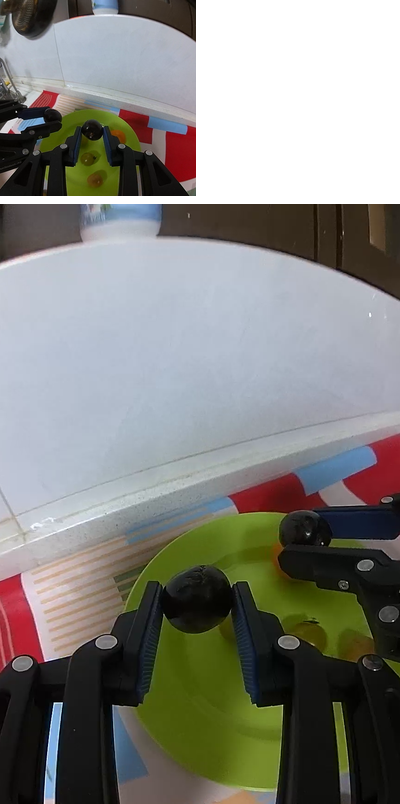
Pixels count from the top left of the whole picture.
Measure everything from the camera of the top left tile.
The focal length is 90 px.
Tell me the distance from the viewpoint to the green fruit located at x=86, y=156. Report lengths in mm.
144
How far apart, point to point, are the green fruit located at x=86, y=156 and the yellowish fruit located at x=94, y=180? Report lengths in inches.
1.9
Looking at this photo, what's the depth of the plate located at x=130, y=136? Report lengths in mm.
186
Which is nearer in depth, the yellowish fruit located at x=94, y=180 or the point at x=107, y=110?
yellowish fruit located at x=94, y=180
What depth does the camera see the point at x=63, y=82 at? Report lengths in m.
0.288
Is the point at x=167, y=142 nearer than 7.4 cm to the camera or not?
no
